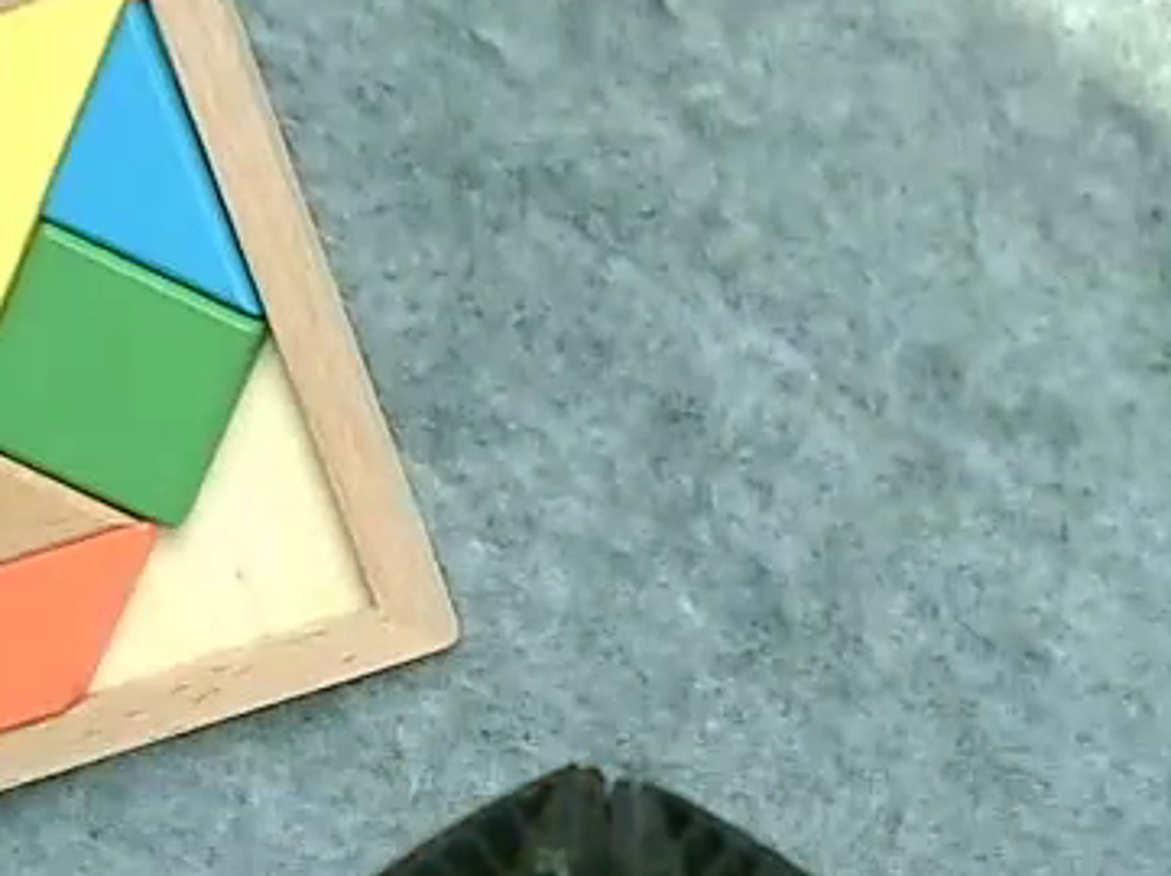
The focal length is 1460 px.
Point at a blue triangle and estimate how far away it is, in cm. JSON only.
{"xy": [131, 193], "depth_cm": 21.7}
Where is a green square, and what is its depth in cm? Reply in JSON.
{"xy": [108, 381], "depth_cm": 22.3}
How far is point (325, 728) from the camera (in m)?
0.245
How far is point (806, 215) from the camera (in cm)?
23.0
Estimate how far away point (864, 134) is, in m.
0.228
